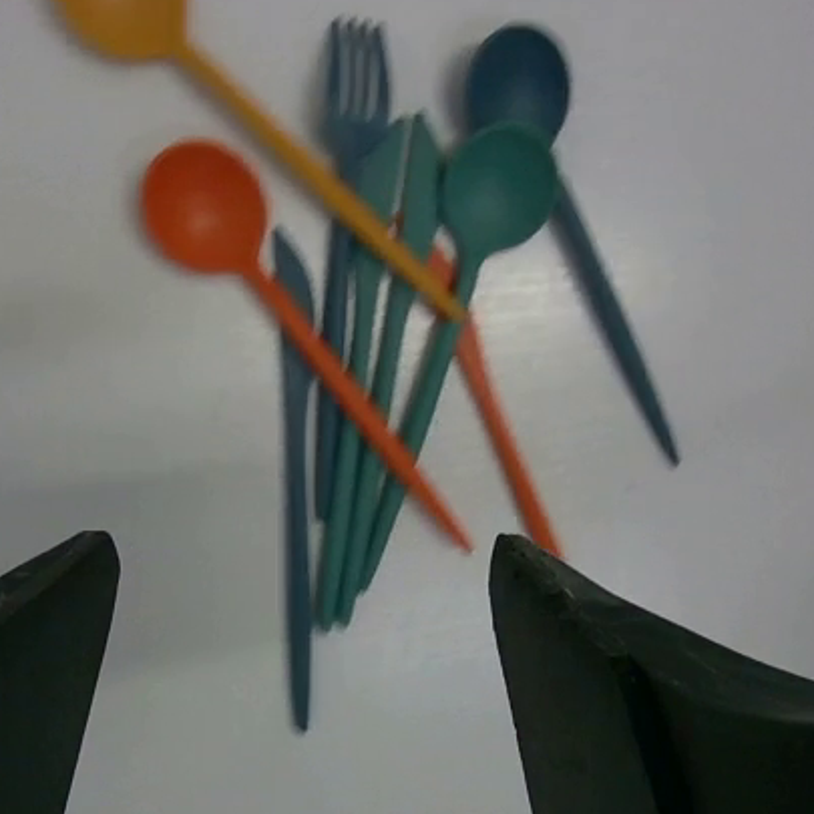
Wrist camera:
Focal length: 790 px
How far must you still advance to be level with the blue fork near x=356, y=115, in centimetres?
17.4 cm
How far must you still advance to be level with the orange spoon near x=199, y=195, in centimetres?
15.0 cm
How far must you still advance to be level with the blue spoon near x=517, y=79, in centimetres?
18.7 cm
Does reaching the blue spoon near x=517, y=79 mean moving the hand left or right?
right
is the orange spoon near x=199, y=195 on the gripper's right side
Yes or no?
no
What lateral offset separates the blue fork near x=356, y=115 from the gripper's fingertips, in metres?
right 0.015 m
